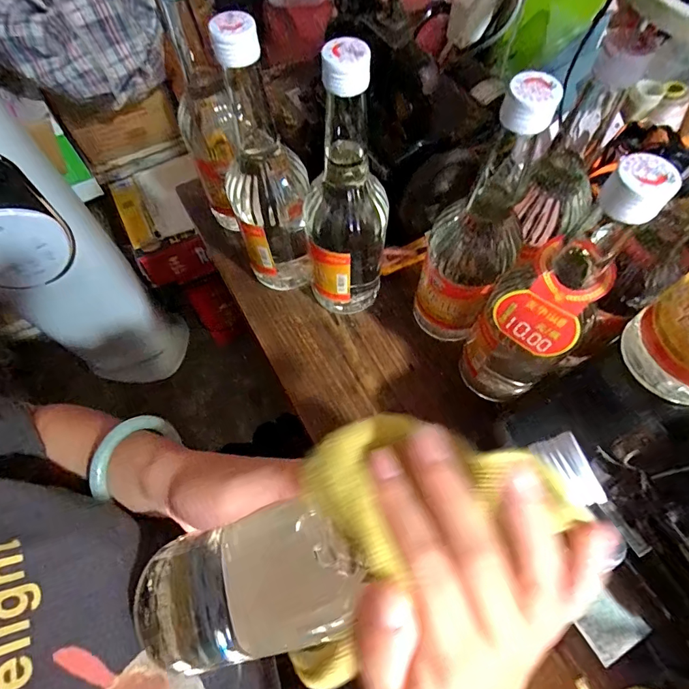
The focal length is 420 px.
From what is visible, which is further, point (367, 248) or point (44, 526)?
point (367, 248)

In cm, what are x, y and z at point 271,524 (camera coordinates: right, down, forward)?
(-5.0, 12.4, 28.7)

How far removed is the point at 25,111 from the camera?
81.8 cm

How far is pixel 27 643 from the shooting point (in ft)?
0.676

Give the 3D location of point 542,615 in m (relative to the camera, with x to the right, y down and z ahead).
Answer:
(0.081, 0.111, 0.170)

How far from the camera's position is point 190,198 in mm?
546

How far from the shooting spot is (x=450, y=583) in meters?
0.160

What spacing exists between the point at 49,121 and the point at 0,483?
2.682 feet

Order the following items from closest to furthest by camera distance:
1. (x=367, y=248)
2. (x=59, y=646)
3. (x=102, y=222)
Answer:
(x=59, y=646)
(x=367, y=248)
(x=102, y=222)

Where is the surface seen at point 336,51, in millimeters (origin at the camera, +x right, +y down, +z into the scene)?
(-5, -173, 247)

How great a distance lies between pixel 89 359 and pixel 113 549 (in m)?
1.075

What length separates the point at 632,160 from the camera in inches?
7.99

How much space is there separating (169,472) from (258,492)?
0.077m

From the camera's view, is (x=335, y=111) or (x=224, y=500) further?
(x=335, y=111)

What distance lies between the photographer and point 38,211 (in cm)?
70.6

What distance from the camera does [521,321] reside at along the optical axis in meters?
0.292

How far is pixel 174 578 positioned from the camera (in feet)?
0.800

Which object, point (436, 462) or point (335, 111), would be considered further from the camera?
point (335, 111)

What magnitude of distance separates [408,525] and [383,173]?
1.048 ft

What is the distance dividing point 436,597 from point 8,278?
3.015 ft

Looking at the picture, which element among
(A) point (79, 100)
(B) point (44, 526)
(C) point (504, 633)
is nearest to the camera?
(C) point (504, 633)

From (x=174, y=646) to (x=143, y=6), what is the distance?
97.6 centimetres

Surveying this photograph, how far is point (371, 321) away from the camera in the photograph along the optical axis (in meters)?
0.452
